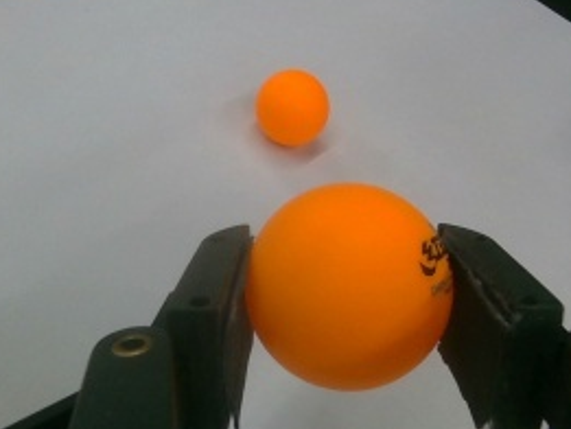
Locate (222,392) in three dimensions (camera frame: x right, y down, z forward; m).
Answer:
(-0.010, 0.028, 0.074)

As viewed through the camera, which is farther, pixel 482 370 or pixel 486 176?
pixel 486 176

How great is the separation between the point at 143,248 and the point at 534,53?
379 mm

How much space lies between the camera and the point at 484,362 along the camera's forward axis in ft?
0.236

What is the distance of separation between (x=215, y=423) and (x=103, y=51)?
0.261 metres

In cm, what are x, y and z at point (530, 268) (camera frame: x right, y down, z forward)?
(13.5, 3.0, 25.7)

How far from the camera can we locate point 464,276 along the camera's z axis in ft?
0.245

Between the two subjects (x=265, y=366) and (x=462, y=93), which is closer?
(x=265, y=366)

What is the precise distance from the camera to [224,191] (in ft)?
0.788

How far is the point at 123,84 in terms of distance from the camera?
0.883 ft

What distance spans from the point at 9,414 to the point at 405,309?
15.4cm

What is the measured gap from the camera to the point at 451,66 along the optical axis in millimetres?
366

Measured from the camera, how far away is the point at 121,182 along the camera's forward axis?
23.0cm

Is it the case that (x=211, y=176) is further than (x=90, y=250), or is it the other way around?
(x=211, y=176)

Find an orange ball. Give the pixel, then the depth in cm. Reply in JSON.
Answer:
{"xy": [348, 285], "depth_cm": 6.7}

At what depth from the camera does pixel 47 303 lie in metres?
0.186

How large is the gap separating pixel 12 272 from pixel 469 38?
1.239 feet

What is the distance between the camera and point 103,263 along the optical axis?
0.664ft
